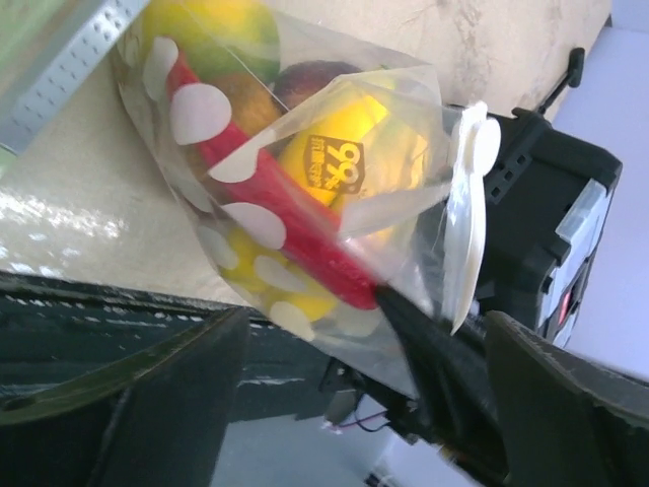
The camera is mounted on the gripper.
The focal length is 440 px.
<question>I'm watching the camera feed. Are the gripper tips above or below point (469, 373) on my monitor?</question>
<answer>The gripper tips appear above point (469, 373) in the image.</answer>
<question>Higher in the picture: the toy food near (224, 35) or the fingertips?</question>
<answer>The toy food near (224, 35) is higher in the picture.</answer>
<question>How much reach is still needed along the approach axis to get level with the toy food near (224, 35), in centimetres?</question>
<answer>13 centimetres from the fingertips.</answer>
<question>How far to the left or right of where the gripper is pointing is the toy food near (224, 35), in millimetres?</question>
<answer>Should be 70 millimetres to the left.</answer>
